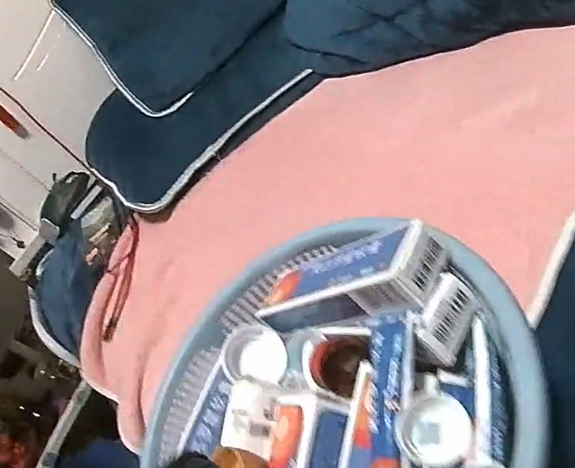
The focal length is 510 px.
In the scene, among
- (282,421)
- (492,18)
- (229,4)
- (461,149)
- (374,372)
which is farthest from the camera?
(229,4)

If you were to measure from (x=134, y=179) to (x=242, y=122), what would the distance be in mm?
163

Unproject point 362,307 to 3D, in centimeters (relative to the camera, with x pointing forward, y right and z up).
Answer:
(24.0, 3.6, -3.5)

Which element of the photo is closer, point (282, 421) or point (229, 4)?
point (282, 421)

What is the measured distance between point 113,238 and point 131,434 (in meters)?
0.314

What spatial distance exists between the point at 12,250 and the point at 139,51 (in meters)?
0.427

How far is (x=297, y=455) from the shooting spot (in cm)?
21.2

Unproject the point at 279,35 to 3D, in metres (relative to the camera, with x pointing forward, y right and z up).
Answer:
(0.732, -0.026, 0.299)

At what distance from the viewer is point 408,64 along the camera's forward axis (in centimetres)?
58.0

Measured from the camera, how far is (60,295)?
2.502 feet

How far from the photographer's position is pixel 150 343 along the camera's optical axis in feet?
1.660

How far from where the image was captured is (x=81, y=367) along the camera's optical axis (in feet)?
1.963

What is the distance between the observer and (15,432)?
79.3 cm

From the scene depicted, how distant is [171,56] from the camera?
0.752 m

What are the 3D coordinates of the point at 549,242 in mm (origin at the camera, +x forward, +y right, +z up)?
(284, 159, -1)

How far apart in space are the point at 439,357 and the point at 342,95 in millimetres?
459

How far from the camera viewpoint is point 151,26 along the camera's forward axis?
2.492ft

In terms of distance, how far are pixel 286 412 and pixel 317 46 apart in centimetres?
54.9

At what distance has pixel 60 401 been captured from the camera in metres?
0.802

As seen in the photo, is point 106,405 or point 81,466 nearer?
point 81,466

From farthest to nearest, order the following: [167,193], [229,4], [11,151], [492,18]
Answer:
[11,151] → [229,4] → [167,193] → [492,18]

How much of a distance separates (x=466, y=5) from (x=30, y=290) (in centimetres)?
84.0

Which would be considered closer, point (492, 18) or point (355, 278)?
point (355, 278)
